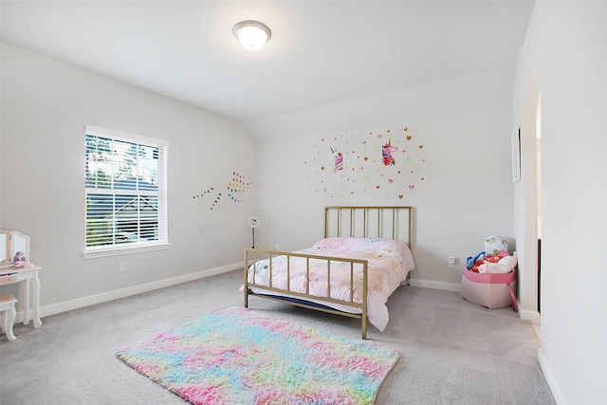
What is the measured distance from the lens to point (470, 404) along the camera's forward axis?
1635 mm

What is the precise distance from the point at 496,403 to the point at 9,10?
14.0 feet

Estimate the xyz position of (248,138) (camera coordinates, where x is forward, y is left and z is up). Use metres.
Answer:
(5.43, 1.02, 1.17)

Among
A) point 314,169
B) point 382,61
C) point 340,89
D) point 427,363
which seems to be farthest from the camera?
point 314,169

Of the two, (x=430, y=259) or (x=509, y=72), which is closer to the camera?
(x=509, y=72)

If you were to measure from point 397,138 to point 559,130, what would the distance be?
264 centimetres

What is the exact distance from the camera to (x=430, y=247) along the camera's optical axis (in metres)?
4.01

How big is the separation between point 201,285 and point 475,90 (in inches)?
169

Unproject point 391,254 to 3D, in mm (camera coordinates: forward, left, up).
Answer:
(3512, -1046, -622)

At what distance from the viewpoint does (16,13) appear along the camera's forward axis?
2.30m

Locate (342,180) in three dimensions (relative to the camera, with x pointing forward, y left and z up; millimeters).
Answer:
(4691, -627, 347)

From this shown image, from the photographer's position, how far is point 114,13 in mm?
2273

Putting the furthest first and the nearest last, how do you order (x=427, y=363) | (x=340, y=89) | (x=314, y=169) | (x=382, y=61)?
(x=314, y=169) → (x=340, y=89) → (x=382, y=61) → (x=427, y=363)

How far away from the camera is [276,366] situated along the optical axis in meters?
1.99

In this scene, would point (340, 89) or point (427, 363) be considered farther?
point (340, 89)

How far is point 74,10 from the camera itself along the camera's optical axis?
7.39ft

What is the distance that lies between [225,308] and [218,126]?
297 cm

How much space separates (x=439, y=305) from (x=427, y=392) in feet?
5.59

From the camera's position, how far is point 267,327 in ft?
8.55

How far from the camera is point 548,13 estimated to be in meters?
1.80

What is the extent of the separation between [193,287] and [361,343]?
2.54m

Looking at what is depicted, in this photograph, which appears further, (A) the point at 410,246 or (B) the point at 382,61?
(A) the point at 410,246

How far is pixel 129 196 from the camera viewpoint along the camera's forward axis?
3736 mm
